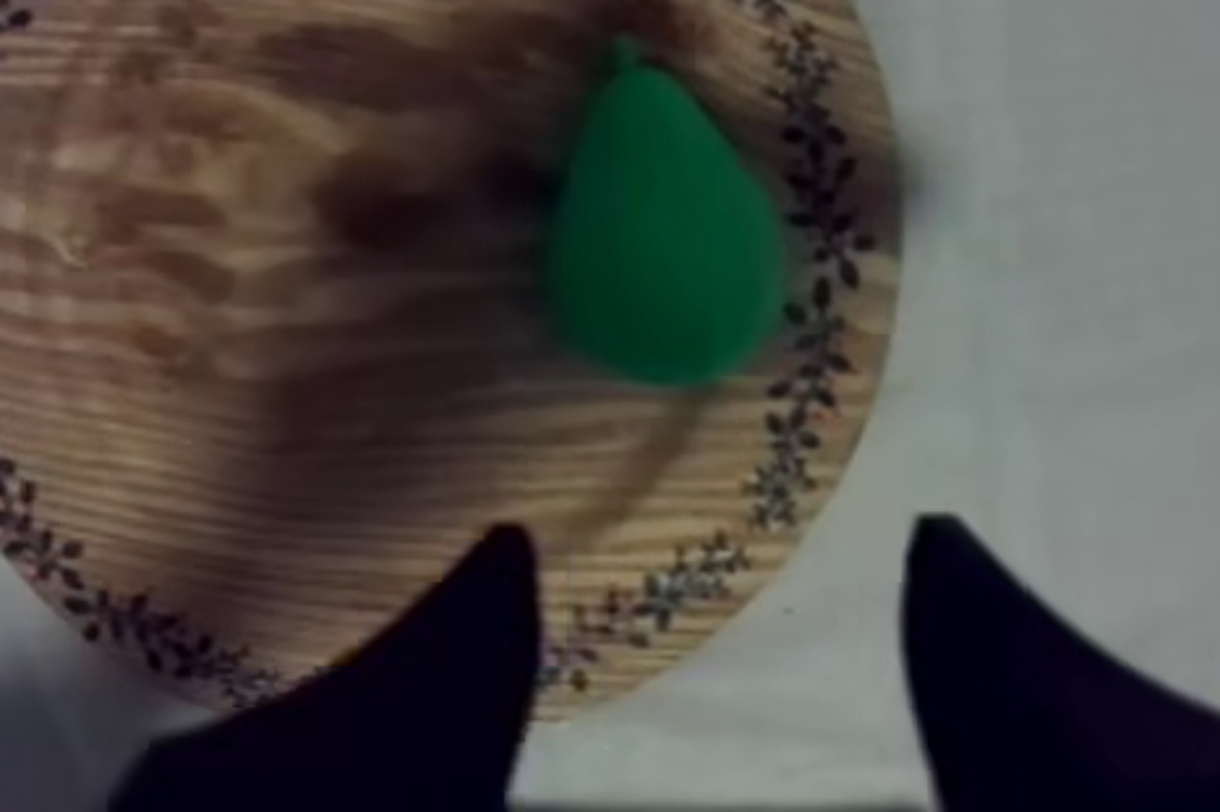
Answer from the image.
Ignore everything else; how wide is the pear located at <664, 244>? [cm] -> 5.7 cm
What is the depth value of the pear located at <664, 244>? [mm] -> 238 mm
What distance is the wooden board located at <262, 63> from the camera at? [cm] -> 24.8 cm
